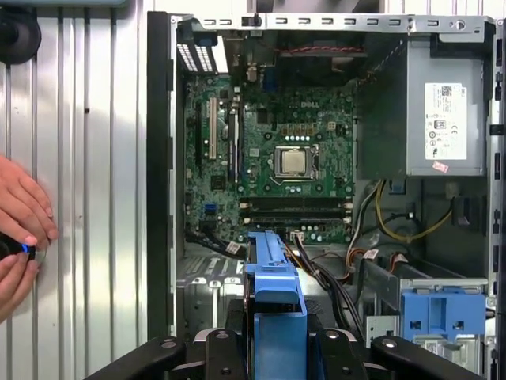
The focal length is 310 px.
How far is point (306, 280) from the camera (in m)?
0.479
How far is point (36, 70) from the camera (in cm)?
47.6
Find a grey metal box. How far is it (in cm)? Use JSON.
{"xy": [422, 102], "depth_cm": 31.8}
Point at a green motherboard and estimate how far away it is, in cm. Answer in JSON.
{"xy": [287, 138], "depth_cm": 45.3}
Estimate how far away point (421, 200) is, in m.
0.472
